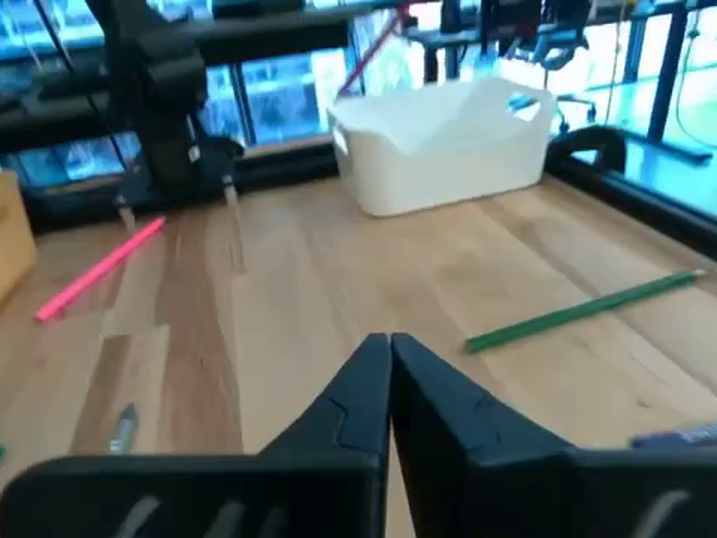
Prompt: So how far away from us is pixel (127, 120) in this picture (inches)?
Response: 18.6 in

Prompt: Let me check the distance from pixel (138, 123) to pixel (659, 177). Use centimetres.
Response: 258.4 cm

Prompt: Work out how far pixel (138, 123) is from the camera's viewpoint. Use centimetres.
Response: 46.9 cm

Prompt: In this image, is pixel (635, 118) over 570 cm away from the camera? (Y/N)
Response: N

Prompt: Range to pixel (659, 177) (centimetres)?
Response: 239.5 cm

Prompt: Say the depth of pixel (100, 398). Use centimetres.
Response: 26.9 cm

